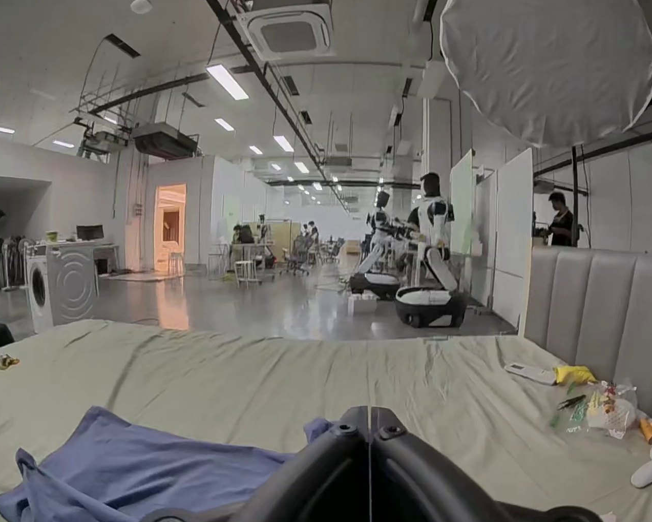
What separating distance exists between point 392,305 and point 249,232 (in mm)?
4014

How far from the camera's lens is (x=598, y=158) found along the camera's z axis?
16.505 feet

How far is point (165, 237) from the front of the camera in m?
7.078

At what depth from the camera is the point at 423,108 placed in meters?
5.800

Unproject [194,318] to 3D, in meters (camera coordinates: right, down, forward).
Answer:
(-1.574, 0.643, 3.220)

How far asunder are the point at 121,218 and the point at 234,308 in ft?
17.109

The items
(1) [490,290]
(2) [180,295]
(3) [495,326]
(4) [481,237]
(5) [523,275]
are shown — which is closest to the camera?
(5) [523,275]

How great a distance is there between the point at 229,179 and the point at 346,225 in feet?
10.964

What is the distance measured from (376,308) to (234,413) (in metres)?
3.115

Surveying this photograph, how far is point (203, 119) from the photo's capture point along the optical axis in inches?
276.34

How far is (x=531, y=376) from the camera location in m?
0.571

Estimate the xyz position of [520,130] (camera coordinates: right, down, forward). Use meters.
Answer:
(0.760, -0.557, 0.929)

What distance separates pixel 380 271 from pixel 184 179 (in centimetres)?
569.8

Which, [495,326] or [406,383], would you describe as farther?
[495,326]

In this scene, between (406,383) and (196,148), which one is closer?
(406,383)

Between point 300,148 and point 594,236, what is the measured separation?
8439 mm

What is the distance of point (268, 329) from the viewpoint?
2.856 meters

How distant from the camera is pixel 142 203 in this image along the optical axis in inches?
273.06

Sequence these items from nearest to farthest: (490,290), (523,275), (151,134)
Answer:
(523,275) < (490,290) < (151,134)

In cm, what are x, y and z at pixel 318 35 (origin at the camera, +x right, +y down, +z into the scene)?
(-19.4, -267.5, 281.0)

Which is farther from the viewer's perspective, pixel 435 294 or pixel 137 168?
pixel 137 168

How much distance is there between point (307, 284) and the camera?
5493 mm

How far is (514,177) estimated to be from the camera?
8.085 feet
